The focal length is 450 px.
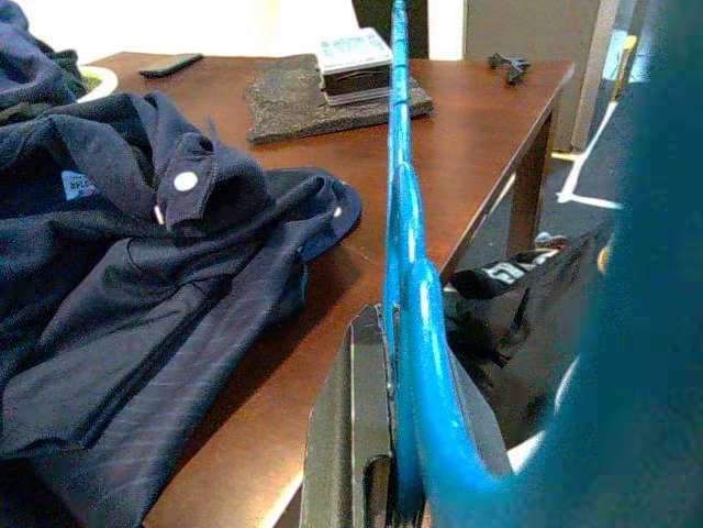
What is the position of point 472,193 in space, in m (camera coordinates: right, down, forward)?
(0.100, -0.054, 0.369)

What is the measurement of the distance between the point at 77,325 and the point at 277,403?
120mm

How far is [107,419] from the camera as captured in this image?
0.689 feet

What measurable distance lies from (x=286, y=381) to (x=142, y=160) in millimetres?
169

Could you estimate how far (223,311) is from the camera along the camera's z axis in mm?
236

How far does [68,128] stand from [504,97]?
0.425 metres

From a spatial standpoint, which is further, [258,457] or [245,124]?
[245,124]

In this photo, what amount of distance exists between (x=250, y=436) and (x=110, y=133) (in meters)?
0.205

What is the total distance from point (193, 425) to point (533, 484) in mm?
202

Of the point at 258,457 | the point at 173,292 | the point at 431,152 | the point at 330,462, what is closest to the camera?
the point at 330,462

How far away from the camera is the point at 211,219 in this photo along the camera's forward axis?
25.4 centimetres

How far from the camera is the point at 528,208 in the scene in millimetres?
631

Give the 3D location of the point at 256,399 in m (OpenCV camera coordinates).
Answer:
(-0.047, 0.070, 0.221)

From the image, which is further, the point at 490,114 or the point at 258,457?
the point at 490,114

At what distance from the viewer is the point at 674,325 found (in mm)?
31

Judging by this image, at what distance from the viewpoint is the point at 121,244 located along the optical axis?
0.848 ft

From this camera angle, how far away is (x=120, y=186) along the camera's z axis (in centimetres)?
26.4

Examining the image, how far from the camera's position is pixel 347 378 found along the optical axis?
7.6 cm

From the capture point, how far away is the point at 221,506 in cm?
18.5

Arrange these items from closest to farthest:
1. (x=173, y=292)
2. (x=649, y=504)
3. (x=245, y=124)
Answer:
(x=649, y=504) < (x=173, y=292) < (x=245, y=124)

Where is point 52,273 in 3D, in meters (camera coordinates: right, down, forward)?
(-0.177, 0.009, 0.262)

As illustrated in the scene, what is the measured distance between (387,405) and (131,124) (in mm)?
299

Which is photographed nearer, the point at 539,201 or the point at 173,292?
the point at 173,292
